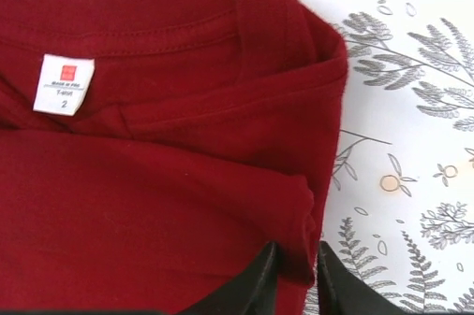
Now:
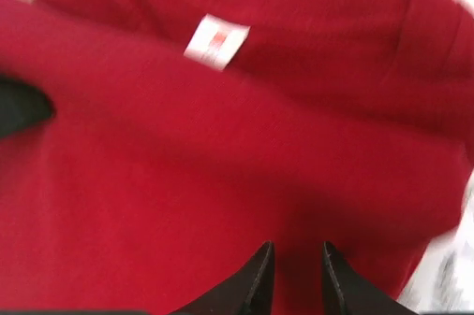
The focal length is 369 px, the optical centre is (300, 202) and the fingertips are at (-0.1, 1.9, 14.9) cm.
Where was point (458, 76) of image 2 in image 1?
[301, 64]
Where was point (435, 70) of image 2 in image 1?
[280, 62]
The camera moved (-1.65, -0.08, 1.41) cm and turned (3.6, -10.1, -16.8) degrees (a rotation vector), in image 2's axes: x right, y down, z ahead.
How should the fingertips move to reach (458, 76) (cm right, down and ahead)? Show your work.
In image 1: (301, 64)
Lens distortion: small
Without the rotation = (301, 64) rotated by (-3.6, 10.1, 16.8) degrees = (402, 102)
Shift in x = 402 − 458 = -56 px
Pixels from centre = 402 − 300 = 102 px
Depth = (focal length × move right − pixels from centre × move ahead) / shift = (369 × (-1.65) − 102 × 1.41) / (-56) = (-608.85 − 143.82) / (-56) = -752.67 / (-56) = 13.4 cm
Right of the camera = (x − centre x) × depth / focal length = (458 − 300) × 13.4 / 369 = 5.7 cm
Down from the camera = (y − centre y) × depth / focal length = (76 − 202) × 13.4 / 369 = -4.6 cm
From the fingertips = (right, down, depth) − fingertips = (5.7, -4.6, 13.4) − (-0.1, 1.9, 14.9) = (5.8, -6.5, -1.5) cm
Would closing now pinch that exact spot? no
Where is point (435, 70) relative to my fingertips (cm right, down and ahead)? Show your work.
In image 1: (280, 62)
Lens distortion: small
Without the rotation = (280, 62) rotated by (-3.6, 10.1, 16.8) degrees = (382, 95)
Shift in x = 382 − 435 = -53 px
Pixels from centre = 382 − 300 = 82 px
Depth = (focal length × move right − pixels from centre × move ahead) / shift = (369 × (-1.65) − 82 × 1.41) / (-53) = (-608.85 − 115.62) / (-53) = -724.47 / (-53) = 13.7 cm
Right of the camera = (x − centre x) × depth / focal length = (435 − 300) × 13.7 / 369 = 5.0 cm
Down from the camera = (y − centre y) × depth / focal length = (70 − 202) × 13.7 / 369 = -4.9 cm
From the fingertips = (right, down, depth) − fingertips = (5.0, -4.9, 13.7) − (-0.1, 1.9, 14.9) = (5.1, -6.8, -1.2) cm
Would closing now pinch that exact spot? no
